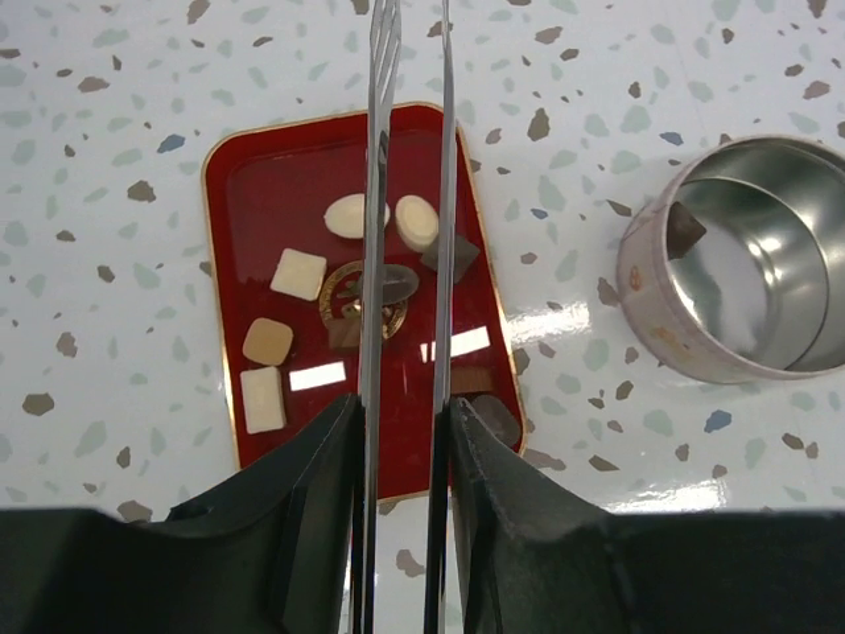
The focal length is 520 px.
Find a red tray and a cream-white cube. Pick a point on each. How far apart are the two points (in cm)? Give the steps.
Red tray: at (271, 178), depth ≈ 34.0 cm
Cream-white cube: at (300, 271), depth ≈ 31.1 cm
Gap across the image ≈ 7.0 cm
Depth gap = 34.0 - 31.1 = 2.9 cm
Straight-line distance = sqrt(gap across the image^2 + depth gap^2) = sqrt(7.0^2 + 2.9^2) = 7.6 cm
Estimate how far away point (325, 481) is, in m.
0.09
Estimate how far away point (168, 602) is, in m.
0.04
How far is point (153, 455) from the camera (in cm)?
31.0
